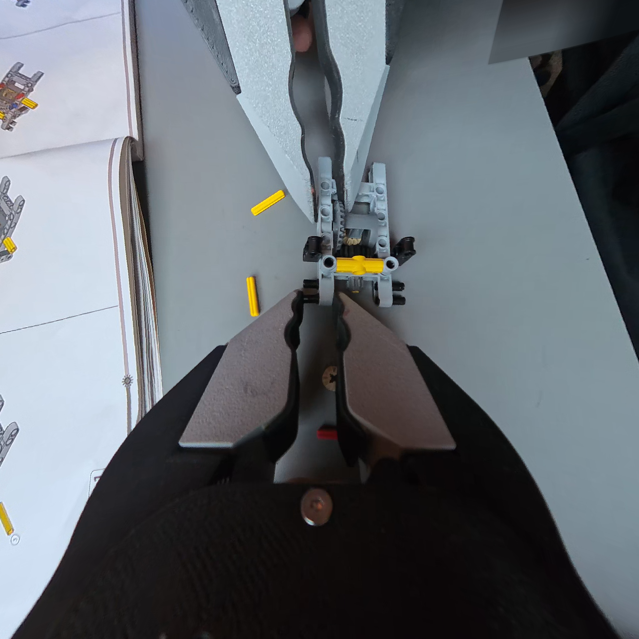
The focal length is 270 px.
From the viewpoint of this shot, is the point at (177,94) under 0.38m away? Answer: Yes
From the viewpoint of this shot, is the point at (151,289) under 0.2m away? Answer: Yes
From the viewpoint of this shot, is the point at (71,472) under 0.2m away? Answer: Yes
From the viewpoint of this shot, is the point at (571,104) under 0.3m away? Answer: Yes
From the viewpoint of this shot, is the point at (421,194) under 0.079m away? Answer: No
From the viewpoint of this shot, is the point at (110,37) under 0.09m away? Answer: No
